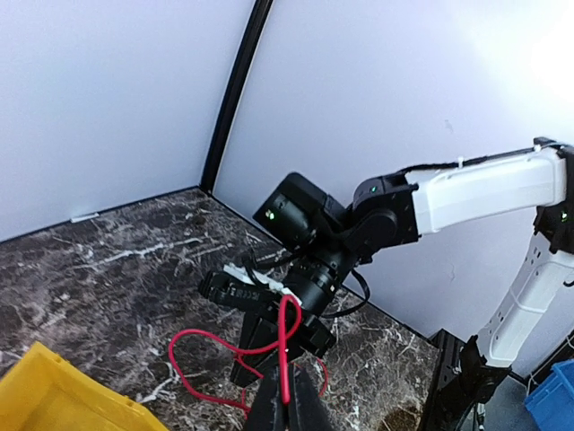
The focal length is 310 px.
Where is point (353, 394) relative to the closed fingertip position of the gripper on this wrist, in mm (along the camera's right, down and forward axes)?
(110, 217, 314)

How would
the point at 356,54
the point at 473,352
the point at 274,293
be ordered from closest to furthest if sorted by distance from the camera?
the point at 274,293 < the point at 473,352 < the point at 356,54

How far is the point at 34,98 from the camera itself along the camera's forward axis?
36.1 centimetres

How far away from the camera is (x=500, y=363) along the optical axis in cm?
32.0

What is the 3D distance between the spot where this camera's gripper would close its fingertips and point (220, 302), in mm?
159

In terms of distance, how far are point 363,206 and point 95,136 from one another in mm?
505

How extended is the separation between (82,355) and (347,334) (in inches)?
16.97

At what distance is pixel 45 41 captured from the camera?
32.6 centimetres

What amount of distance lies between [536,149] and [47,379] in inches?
24.29

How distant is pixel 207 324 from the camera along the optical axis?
1.451 feet

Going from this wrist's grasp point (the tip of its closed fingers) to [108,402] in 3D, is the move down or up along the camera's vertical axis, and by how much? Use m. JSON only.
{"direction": "down", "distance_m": 0.128}

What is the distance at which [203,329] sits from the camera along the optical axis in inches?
17.01

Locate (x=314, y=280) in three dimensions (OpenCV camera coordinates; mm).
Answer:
(36, 65, 311)

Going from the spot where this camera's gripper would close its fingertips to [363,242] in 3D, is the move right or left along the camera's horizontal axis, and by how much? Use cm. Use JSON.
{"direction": "right", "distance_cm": 7.9}

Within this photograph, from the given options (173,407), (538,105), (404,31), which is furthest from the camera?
(404,31)

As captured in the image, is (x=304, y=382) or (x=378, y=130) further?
(x=378, y=130)

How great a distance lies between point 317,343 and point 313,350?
0.014 meters

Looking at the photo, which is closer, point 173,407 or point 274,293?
point 274,293

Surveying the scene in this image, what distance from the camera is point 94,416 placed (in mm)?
255

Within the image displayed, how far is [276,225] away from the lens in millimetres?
321

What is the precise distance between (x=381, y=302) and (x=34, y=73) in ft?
2.724

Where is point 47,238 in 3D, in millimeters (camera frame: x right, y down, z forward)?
(-421, 39, 449)

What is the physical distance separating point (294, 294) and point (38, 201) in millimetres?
503

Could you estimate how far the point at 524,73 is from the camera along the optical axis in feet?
1.326

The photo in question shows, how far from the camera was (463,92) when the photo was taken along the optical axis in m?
0.483

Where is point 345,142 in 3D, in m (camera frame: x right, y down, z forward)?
(0.142, -0.160, 0.640)

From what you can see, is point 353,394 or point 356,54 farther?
point 356,54
